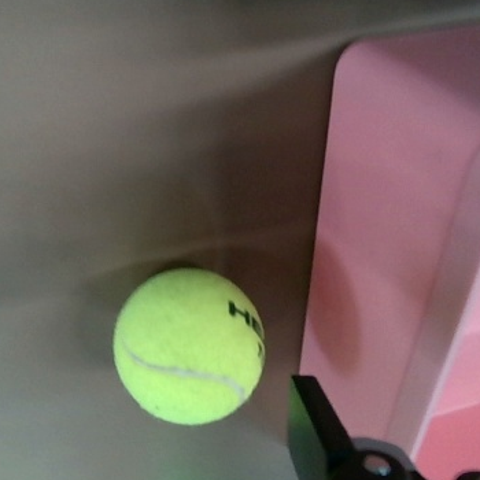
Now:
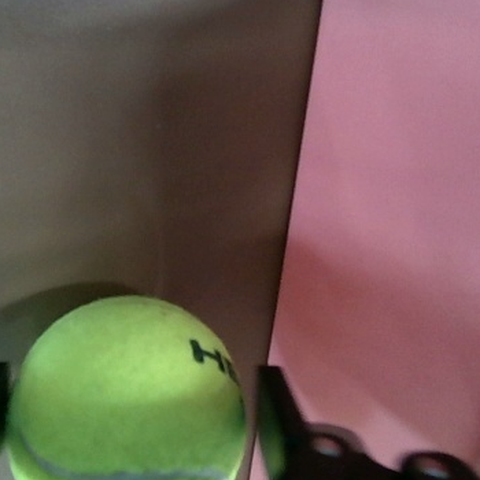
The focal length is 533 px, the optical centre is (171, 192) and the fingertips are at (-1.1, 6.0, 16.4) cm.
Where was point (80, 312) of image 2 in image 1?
[164, 274]
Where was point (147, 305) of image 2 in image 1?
[207, 276]
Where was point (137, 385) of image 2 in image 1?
[190, 321]
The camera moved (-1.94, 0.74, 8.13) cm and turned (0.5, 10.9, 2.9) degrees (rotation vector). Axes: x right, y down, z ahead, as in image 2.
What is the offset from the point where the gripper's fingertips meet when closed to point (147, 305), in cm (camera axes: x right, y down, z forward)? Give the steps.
In image 1: (207, 276)
Lens distortion: small
Corrected for the turn = (207, 276) rotated by (-0.5, -10.9, -2.9) degrees = (110, 282)
Shift in x = 110 - 147 = -37 px
Pixels from centre = 110 - 171 = -61 px
Depth = (focal length × move right - pixels from centre × move ahead) / shift = (533 × (-1.94) - (-61) × 8.13) / (-37) = (-1034.02 - (-495.93)) / (-37) = -538.09 / (-37) = 14.5 cm
Right of the camera = (x - centre x) × depth / focal length = (147 - 171) × 14.5 / 533 = -0.7 cm
Down from the camera = (y - centre y) × depth / focal length = (305 - 192) × 14.5 / 533 = 3.1 cm
From the fingertips = (right, down, depth) - fingertips = (-0.7, 3.1, 14.5) - (-1.1, 6.0, 16.4) = (0.4, -2.9, -1.9) cm
Between the fingers? no
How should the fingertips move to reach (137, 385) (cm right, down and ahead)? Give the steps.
In image 1: (190, 321)
Lens distortion: small
Corrected for the turn = (190, 321) rotated by (-0.5, -10.9, -2.9) degrees = (95, 329)
Shift in y = 329 - 385 = -56 px
Pixels from centre = 329 - 192 = 137 px
Depth = (focal length × move down - pixels from centre × move ahead) / shift = (533 × 0.74 - 137 × 8.13) / (-56) = (394.42 - 1113.81) / (-56) = -719.39 / (-56) = 12.8 cm
Right of the camera = (x - centre x) × depth / focal length = (137 - 171) × 12.8 / 533 = -0.8 cm
Down from the camera = (y - centre y) × depth / focal length = (385 - 192) × 12.8 / 533 = 4.6 cm
From the fingertips = (right, down, depth) - fingertips = (-0.8, 4.6, 12.8) - (-1.1, 6.0, 16.4) = (0.3, -1.4, -3.6) cm
Between the fingers? maybe
